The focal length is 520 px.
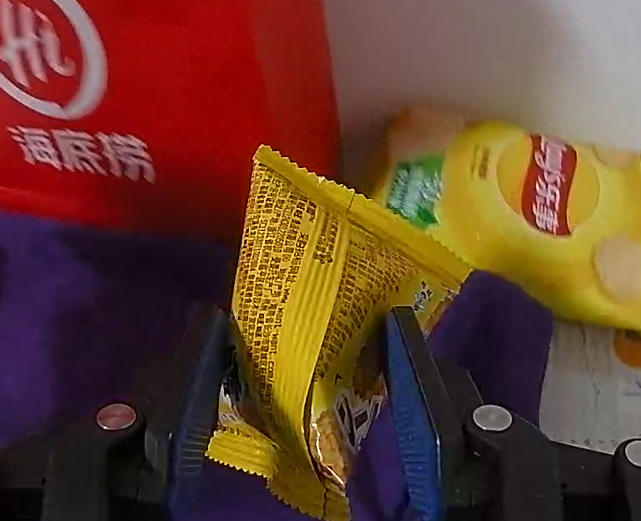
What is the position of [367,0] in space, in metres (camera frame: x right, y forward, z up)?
(0.027, 0.254, 0.141)

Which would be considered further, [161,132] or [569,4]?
[569,4]

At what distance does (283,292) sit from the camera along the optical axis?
11.3 cm

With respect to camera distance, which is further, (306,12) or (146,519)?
(306,12)

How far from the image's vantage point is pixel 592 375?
23.3 cm

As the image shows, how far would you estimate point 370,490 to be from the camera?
0.668 ft

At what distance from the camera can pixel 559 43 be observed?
250mm

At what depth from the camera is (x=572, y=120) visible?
28.8 centimetres

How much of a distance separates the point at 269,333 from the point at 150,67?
0.13 m

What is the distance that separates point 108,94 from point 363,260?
5.83 inches

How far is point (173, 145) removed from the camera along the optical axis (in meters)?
0.21

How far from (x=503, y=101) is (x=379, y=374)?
0.747 ft

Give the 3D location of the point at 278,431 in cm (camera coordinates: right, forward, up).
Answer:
(-0.9, 11.3, -3.9)

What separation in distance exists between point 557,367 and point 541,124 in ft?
0.50

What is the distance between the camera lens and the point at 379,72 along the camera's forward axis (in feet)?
0.95

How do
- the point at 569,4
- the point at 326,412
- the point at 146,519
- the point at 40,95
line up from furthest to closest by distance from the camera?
the point at 569,4, the point at 40,95, the point at 326,412, the point at 146,519

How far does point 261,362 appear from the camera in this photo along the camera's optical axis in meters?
0.11

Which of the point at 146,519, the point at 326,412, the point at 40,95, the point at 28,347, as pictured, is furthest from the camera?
the point at 28,347

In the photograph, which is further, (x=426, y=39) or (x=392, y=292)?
(x=426, y=39)

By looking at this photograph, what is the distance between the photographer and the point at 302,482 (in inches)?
4.35

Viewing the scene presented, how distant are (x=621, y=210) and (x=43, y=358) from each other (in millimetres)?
330

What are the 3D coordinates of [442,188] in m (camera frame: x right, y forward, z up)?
(0.063, 0.257, 0.036)

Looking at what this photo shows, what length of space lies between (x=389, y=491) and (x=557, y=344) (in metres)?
0.12
